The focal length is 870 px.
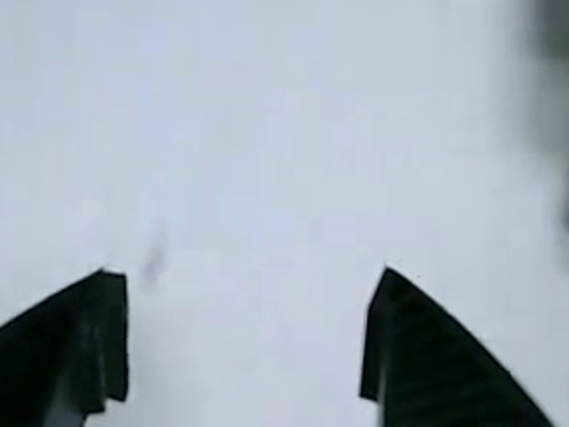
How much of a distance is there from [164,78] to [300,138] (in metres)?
0.045

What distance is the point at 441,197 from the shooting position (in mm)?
231

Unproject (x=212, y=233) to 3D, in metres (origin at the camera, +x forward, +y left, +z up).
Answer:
(0.220, 0.018, -0.005)

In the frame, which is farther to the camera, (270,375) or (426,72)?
(426,72)

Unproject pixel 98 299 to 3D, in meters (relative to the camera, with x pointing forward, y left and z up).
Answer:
(0.125, 0.027, -0.013)

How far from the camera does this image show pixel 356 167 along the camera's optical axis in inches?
9.27

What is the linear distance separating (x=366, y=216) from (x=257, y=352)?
47 mm

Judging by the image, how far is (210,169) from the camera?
0.761ft

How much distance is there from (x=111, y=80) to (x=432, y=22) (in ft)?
0.325

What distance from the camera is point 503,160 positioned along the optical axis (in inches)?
9.43

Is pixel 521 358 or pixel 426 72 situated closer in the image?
pixel 521 358

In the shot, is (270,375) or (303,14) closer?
(270,375)

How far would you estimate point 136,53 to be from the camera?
25.7cm

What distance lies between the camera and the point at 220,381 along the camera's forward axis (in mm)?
197

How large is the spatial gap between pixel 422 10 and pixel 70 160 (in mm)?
120

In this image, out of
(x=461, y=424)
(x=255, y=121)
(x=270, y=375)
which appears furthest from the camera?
(x=255, y=121)

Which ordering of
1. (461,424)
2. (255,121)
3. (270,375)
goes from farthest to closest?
(255,121)
(270,375)
(461,424)

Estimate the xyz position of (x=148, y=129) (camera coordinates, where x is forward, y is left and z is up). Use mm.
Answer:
(239, 37, 23)

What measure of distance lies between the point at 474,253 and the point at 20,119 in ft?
0.413

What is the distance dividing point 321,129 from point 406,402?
14.6 centimetres

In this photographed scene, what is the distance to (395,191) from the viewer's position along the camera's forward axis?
23.1 centimetres

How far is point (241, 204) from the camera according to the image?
0.741 ft

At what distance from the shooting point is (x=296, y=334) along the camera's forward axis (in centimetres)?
20.5
